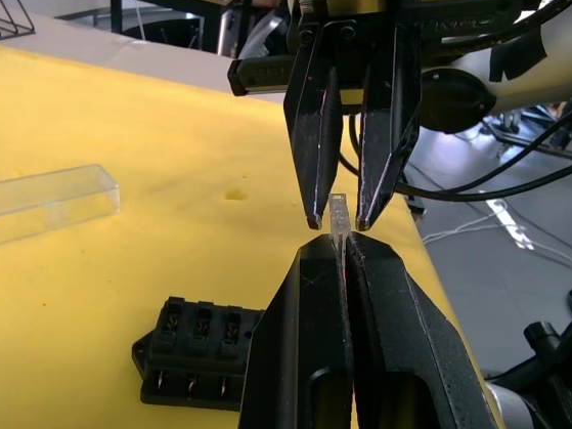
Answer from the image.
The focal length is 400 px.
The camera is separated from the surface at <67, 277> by 24 centimetres.
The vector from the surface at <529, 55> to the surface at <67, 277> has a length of 32 centimetres.
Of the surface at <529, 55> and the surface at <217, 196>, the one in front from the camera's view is the surface at <529, 55>.
